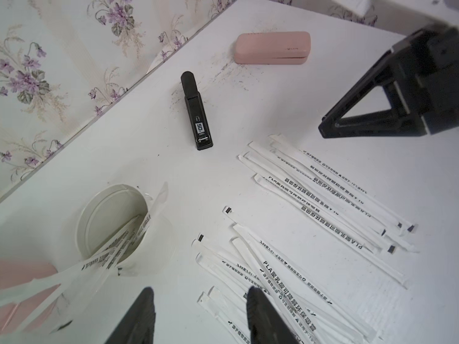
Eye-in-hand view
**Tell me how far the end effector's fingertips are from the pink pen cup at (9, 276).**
310mm

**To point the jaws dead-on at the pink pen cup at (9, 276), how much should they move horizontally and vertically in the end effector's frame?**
251mm to the left; 134mm down

